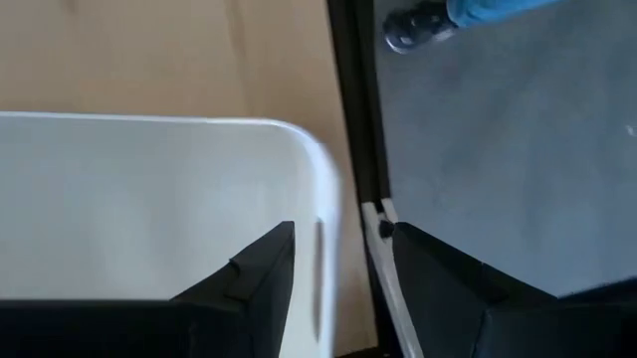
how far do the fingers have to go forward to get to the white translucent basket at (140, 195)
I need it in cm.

7.0 centimetres

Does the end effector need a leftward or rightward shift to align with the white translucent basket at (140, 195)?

Left

